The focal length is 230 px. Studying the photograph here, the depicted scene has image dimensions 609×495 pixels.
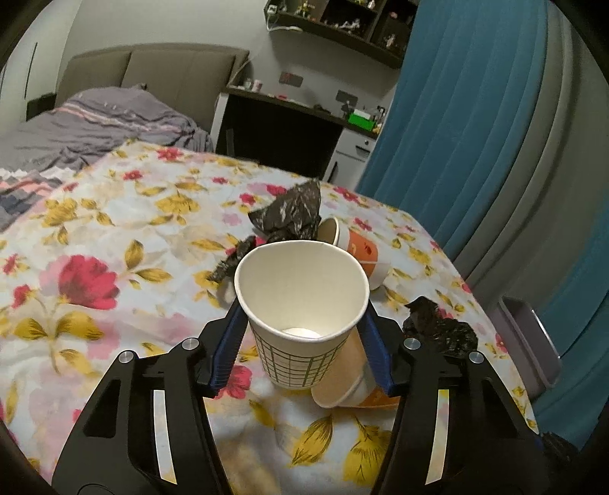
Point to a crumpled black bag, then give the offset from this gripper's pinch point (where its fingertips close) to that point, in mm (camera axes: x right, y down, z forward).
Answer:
(293,213), offset (-9, -69, 138)

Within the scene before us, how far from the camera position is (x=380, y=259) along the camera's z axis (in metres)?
0.25

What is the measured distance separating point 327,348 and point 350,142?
1.33 meters

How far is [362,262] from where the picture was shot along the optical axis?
23.4cm

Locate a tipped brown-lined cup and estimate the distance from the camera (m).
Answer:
[343,385], 0.115 m

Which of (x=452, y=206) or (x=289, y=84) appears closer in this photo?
(x=452, y=206)

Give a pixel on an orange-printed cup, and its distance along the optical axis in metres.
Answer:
(354, 244), 0.234 metres

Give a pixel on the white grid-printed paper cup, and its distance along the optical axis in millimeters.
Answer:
(301, 312), 147 millimeters

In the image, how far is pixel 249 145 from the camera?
1.45m

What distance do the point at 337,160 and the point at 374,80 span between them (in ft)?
3.02

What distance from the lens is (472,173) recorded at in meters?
0.55

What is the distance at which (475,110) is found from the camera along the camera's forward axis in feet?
1.75

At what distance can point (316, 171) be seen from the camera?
1.41 metres

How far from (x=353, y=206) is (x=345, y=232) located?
29.1 centimetres

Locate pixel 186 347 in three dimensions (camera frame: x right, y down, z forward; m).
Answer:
(-0.042, 0.038, 0.070)

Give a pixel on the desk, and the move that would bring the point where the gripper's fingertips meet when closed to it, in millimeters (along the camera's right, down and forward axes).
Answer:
(114, 236), offset (-212, -42, 69)

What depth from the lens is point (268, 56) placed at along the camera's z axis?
4.279 feet

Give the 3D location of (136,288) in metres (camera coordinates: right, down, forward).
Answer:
(-0.150, 0.041, 0.167)

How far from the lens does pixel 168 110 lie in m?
1.10

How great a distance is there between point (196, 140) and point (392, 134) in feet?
3.44

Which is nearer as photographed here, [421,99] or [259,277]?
[259,277]

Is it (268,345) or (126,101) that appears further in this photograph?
(126,101)
